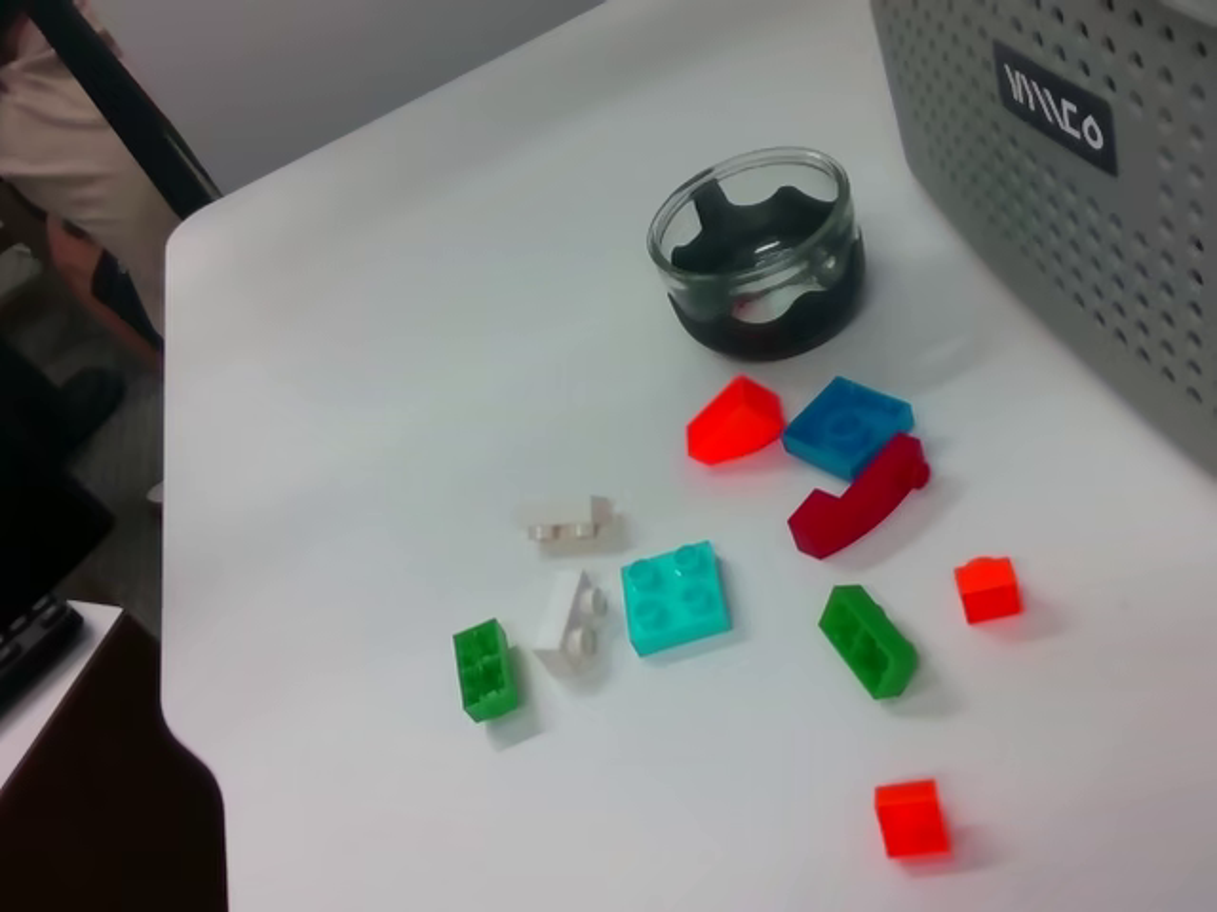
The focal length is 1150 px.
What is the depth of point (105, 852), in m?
0.796
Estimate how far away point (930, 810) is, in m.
0.294
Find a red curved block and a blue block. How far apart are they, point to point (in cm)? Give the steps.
Red curved block: pixel (826, 523), depth ≈ 36.5 cm
Blue block: pixel (674, 589), depth ≈ 37.4 cm
Gap in the image plane ≈ 5.3 cm
Depth gap = 37.4 − 36.5 = 0.9 cm
Straight-line distance = √(gap in the image plane² + depth gap²) = √(5.3² + 0.9²) = 5.4 cm
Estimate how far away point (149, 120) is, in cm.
105.4
